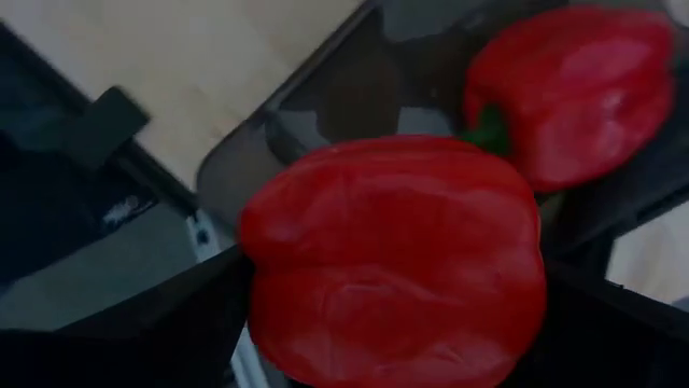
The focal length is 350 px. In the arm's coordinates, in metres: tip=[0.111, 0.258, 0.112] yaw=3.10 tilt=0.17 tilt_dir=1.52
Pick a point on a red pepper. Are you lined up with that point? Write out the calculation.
Red pepper: at (393, 259)
Spot straight below the gripper: (380, 255)
Gap right in the picture ≈ 0.000 m
Gap up in the picture ≈ 0.020 m
Picture right, in the arm's axes = (cos(yaw), sin(yaw)) = (cos(3.10), sin(3.10)) = (-0.999, 0.042)
Picture up, in the arm's axes = (-sin(yaw), cos(yaw)) = (-0.042, -0.999)
Move = gap right · picture right + gap up · picture up = 0.000 · (-0.999, 0.042) + 0.020 · (-0.042, -0.999) = (-0.001, -0.020) m
New position = tip + move = (0.111, 0.258) + (-0.001, -0.020) = (0.110, 0.238) m
Length of the move = √((-0.001)² + (-0.020)²) = 0.02002 m
Lined up (within 0.02 m)? 0.02002 ≥ 0.02, so no
